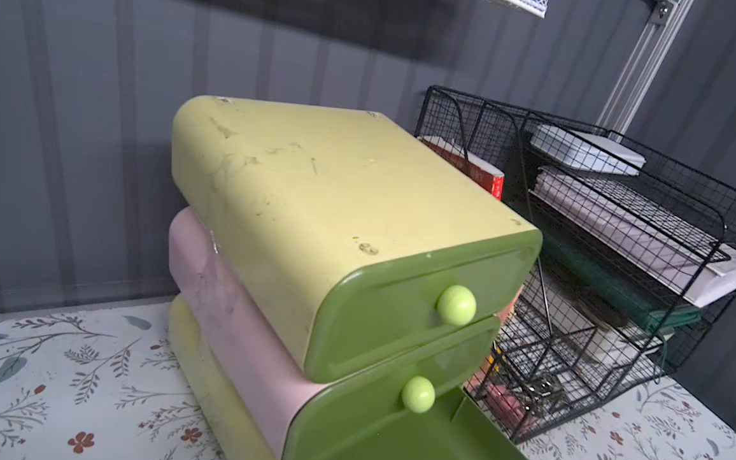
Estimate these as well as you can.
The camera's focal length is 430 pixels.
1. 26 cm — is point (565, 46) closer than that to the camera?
no
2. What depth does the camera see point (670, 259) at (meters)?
~0.475 m
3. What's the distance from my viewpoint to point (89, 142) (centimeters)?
~41.1 cm
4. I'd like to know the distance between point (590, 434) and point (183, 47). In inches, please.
~21.9 in
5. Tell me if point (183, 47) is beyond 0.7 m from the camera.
no
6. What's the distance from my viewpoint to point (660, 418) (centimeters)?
~50.5 cm
